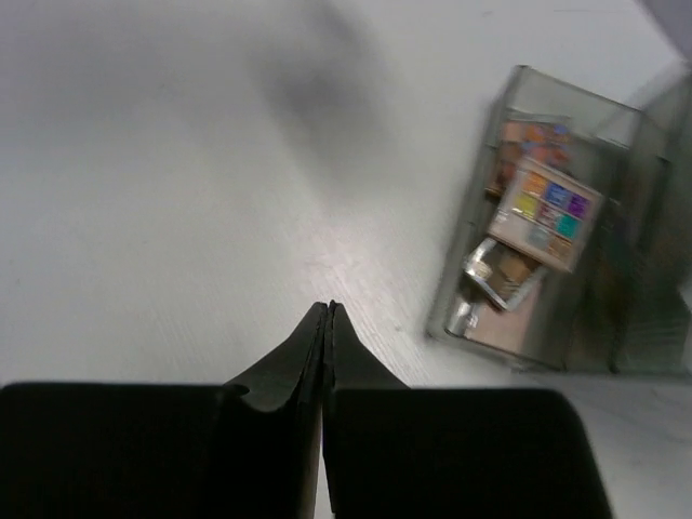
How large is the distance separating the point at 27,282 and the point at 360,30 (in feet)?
1.203

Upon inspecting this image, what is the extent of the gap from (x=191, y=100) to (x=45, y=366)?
24.8 cm

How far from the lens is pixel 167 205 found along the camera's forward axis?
35.2cm

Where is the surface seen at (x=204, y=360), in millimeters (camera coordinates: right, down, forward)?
(-110, 73, 327)

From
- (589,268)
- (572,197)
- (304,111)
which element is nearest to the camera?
(589,268)

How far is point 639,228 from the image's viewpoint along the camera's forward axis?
0.909 ft

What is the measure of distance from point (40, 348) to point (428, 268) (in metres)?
0.311

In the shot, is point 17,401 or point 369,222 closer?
point 17,401

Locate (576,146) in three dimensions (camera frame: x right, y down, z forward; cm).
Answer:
(22.2, -11.5, 40.3)

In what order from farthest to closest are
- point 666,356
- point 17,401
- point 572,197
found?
1. point 572,197
2. point 666,356
3. point 17,401

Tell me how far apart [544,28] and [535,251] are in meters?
0.262

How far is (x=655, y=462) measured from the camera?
13.62 inches

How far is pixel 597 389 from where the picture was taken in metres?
0.353

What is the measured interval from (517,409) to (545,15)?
0.525 m

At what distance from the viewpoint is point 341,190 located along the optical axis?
371 millimetres

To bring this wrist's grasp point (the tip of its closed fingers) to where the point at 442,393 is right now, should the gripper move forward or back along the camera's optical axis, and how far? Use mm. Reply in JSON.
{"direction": "back", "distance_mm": 116}

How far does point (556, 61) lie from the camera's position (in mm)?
425

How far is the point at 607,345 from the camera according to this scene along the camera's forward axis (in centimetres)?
25.7

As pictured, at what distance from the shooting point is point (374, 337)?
0.345 meters

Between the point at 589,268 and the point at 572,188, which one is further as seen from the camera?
the point at 572,188

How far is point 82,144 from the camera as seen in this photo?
1.169 feet

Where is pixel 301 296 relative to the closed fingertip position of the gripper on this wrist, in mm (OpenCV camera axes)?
(-31, 9, 197)

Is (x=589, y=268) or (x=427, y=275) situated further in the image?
(x=427, y=275)

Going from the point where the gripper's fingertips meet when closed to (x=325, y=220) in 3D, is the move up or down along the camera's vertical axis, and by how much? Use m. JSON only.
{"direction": "up", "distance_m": 0.056}

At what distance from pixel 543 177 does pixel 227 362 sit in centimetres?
29.0

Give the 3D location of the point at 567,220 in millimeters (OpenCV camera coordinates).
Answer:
(176, -37, 335)

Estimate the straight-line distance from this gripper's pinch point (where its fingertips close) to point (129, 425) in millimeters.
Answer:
118
